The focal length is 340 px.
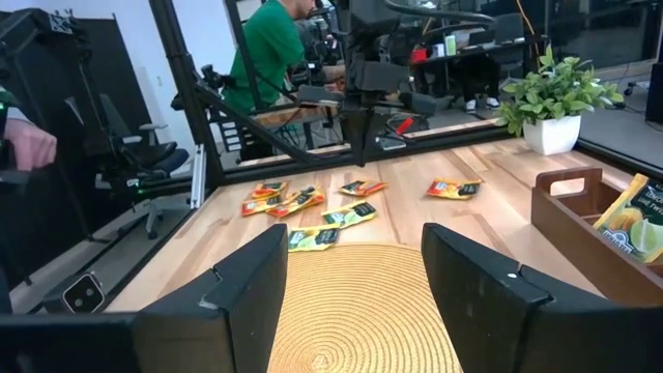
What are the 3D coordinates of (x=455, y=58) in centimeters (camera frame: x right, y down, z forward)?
(173.2, -174.3, 458.8)

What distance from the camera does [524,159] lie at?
60.8 cm

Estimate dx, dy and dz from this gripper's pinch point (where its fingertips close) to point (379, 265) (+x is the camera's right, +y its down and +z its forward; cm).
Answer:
(4.9, 7.5, 28.7)

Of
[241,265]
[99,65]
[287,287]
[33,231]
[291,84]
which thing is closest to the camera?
[241,265]

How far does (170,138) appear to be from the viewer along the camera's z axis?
11.356 feet

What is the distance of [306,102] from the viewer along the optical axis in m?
0.434

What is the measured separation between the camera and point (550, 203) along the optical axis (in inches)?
14.40

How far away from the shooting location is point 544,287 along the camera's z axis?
0.064 m

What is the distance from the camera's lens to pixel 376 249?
43.0 cm

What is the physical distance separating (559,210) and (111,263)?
2.501 meters

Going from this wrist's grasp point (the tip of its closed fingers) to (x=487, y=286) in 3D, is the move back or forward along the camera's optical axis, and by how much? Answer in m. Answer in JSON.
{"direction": "back", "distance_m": 0.039}

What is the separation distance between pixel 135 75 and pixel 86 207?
139.0 cm

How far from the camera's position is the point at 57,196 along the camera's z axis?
2.447 m

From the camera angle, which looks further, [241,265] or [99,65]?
[99,65]

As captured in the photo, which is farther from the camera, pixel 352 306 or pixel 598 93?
pixel 598 93

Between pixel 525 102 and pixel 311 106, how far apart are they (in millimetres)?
375

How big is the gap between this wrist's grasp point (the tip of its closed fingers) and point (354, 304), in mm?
256

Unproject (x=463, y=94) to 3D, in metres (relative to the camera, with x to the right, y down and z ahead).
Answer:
(1.907, -1.288, 4.748)

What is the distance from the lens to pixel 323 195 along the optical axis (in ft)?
2.058

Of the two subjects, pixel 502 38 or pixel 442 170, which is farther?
pixel 502 38

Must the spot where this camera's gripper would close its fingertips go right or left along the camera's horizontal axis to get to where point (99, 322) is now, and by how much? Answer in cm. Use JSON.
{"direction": "left", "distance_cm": 3.4}

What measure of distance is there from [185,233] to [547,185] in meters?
0.552

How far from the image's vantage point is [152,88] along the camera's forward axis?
3.321 meters

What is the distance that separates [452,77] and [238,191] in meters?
4.657

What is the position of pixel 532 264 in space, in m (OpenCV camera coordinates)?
(0.212, 0.082, 0.347)

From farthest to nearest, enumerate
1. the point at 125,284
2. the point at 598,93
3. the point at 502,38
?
the point at 502,38, the point at 598,93, the point at 125,284

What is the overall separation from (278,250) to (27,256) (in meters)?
2.982
